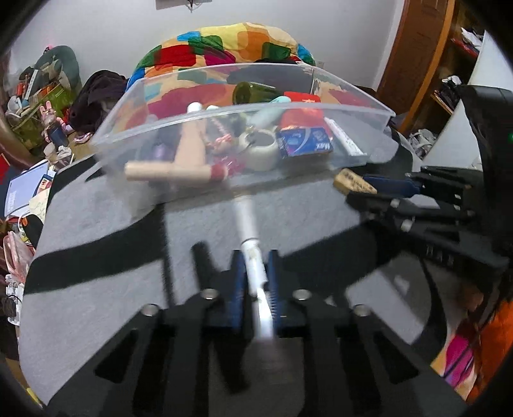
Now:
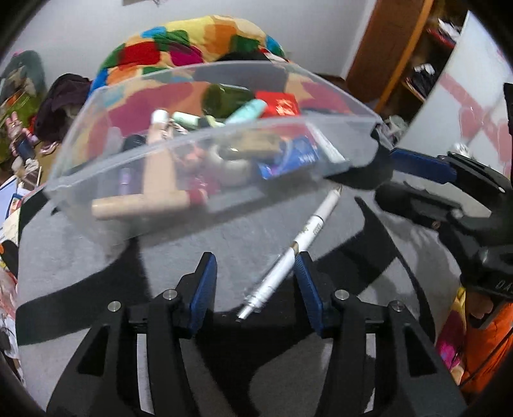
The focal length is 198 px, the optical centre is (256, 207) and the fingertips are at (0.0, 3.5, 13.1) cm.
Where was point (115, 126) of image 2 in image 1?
[152, 114]
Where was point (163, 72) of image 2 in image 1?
[198, 70]
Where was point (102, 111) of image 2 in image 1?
[140, 102]
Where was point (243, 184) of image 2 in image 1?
[266, 170]
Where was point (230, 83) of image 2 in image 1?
[258, 82]
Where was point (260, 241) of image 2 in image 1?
[275, 216]
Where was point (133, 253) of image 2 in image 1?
[157, 216]
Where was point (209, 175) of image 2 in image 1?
[235, 157]
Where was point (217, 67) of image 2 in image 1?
[247, 68]
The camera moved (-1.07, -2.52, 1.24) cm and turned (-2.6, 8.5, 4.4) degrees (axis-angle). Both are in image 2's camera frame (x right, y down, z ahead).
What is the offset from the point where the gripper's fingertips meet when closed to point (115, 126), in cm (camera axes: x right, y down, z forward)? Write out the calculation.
Match in image 1: (152, 114)
Lens distortion: too large to triangulate
Depth by eye ≈ 17.6 cm
Right of the camera ≈ -16.9 cm
Down from the camera ≈ -9.6 cm
From the fingertips = (right, down, depth) - fingertips = (-16.9, -9.6, 17.6) - (0.0, 3.5, 13.1) = (-16.9, -13.1, 4.5) cm
Would closing now pinch that exact spot? no
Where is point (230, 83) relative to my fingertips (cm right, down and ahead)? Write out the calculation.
Match in image 1: (258, 82)
Lens distortion: too large to triangulate
Depth by eye ≈ 21.1 cm
Right of the camera ≈ -3.4 cm
Down from the camera ≈ -15.4 cm
From the fingertips = (right, down, depth) - fingertips = (-3.4, -15.4, 21.1) - (0.0, 3.5, 13.1) = (-3.4, -18.9, 8.0) cm
Would closing now pinch that exact spot? no
